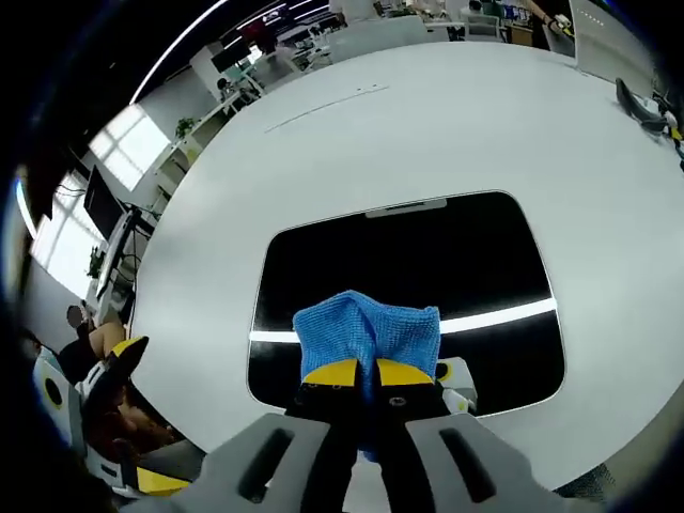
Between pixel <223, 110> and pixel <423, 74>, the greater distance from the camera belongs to pixel <223, 110>.
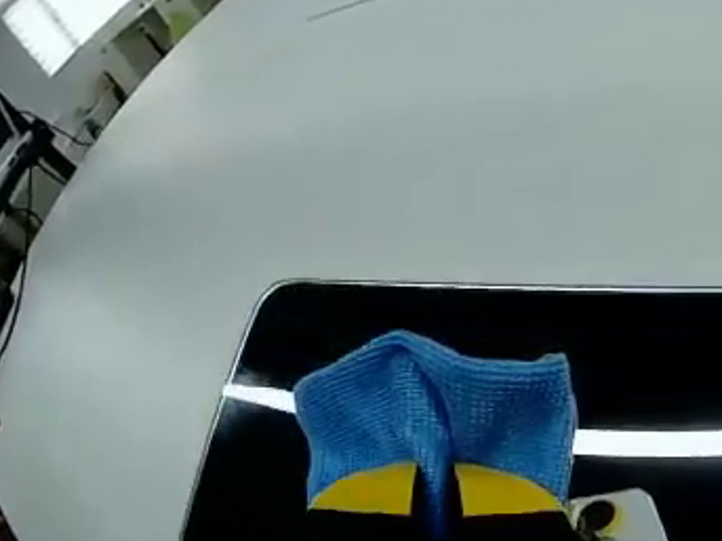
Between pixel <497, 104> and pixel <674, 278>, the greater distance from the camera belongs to pixel <497, 104>.
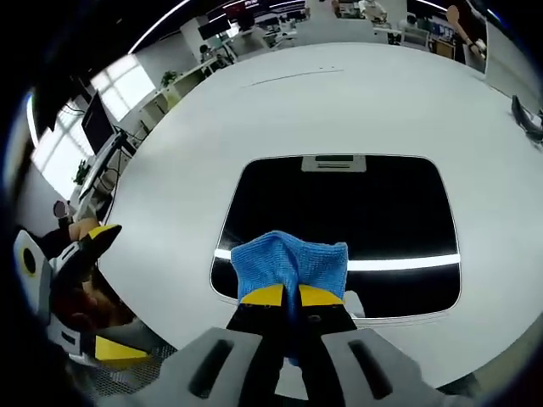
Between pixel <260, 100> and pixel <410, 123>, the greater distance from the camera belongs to pixel <260, 100>.
